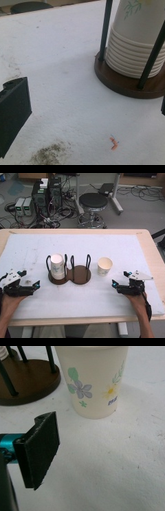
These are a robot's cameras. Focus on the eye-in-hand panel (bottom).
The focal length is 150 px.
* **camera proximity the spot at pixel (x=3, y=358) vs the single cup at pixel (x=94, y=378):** the single cup at pixel (x=94, y=378)
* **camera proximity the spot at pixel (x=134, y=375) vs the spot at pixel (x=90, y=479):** the spot at pixel (x=90, y=479)
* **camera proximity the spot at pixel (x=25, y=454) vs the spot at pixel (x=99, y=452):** the spot at pixel (x=25, y=454)
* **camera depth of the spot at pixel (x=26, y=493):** 12 cm
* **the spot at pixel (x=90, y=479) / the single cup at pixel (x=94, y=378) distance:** 8 cm
